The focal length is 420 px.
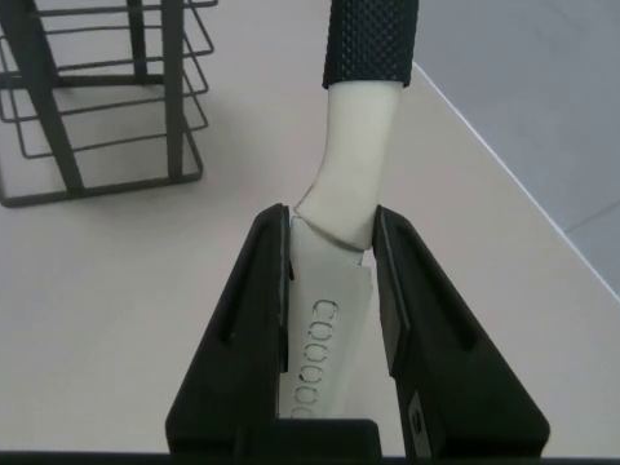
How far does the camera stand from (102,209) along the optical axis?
1.144 ft

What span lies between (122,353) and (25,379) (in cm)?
6.1

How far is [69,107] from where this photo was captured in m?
0.383

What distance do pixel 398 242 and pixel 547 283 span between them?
0.491 metres

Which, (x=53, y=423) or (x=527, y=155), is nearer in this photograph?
(x=53, y=423)

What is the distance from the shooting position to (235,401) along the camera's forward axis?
0.229 ft

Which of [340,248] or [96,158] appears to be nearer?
[340,248]

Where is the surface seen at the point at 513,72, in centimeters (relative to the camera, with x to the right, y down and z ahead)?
(24.6, -19.4, 51.8)

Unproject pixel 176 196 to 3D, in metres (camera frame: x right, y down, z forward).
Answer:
(-0.123, -0.033, 0.384)

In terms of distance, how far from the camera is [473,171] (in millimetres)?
559

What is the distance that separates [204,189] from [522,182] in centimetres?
41.5

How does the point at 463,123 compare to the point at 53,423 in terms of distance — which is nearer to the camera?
the point at 53,423

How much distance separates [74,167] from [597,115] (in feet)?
1.723

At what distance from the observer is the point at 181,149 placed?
340 millimetres

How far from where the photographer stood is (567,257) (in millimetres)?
546

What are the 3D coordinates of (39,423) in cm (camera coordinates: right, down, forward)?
(-17.6, 12.4, 26.7)

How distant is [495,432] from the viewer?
0.067 meters

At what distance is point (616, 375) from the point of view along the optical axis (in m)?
0.474

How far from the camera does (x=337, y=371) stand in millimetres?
131

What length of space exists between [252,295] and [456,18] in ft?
1.870

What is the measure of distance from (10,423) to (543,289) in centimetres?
53.3

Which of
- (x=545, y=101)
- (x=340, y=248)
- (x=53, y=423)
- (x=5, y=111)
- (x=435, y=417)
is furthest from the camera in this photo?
(x=545, y=101)

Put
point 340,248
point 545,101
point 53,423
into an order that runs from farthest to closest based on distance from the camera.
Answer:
point 545,101 > point 53,423 > point 340,248
